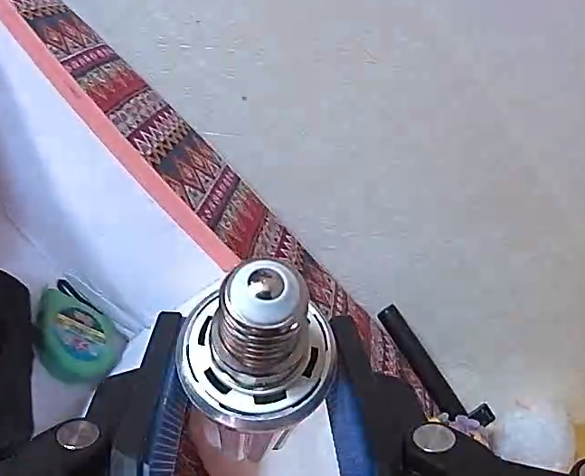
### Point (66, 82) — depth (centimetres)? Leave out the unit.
35.7

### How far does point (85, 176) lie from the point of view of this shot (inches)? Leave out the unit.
14.6

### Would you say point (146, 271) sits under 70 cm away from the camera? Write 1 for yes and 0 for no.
1

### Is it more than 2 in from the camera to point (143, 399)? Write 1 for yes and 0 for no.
1

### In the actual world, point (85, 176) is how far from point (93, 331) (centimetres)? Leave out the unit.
11.9

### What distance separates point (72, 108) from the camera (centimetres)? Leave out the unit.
34.9

